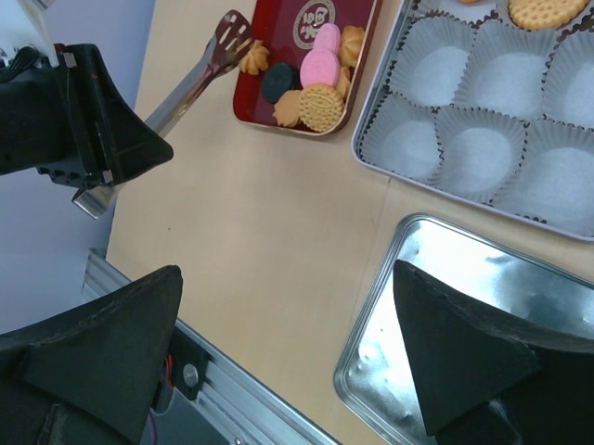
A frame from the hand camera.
Q1. A sideways reach starts at the white fluted paper cup at (504, 74) and ends at the pink cookie at (320, 67). Which image direction is that, right or left?
a. right b. left
A1. b.

Q2. When the wrist drifts left in the image from above the white fluted paper cup at (504, 74), is it going away from or toward the orange cookie at (288, 107)?
a. away from b. toward
A2. b.

